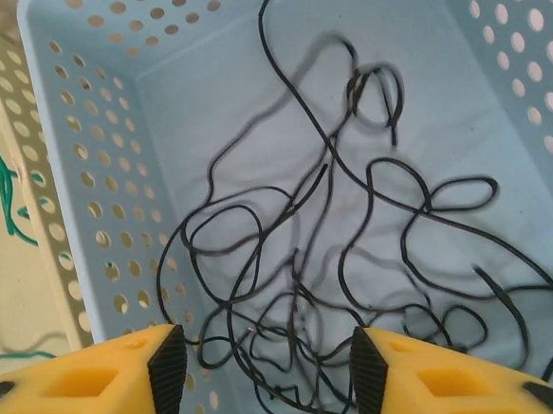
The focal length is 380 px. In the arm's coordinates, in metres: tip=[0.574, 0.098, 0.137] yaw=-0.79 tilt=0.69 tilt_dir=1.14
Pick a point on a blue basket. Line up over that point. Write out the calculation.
Blue basket: at (77, 141)
Going straight down, the gripper lands at: (328, 303)
Gap right in the image ≈ -0.106 m
Gap up in the image ≈ 0.078 m
Image right, in the arm's axes = (cos(yaw), sin(yaw)) = (cos(-0.79), sin(-0.79)) = (0.704, -0.710)
Image up, in the arm's axes = (-sin(yaw), cos(yaw)) = (0.710, 0.704)
Move = gap right * image right + gap up * image up = -0.106 * (0.704, -0.710) + 0.078 * (0.710, 0.704) = (-0.019, 0.130) m
Target = tip + move = (0.574, 0.098) + (-0.019, 0.130) = (0.555, 0.228) m
Distance to move = sqrt((-0.019)^2 + 0.130^2) = 0.131 m
Already lined up (within 0.02 m)? 0.131 >= 0.02, so no
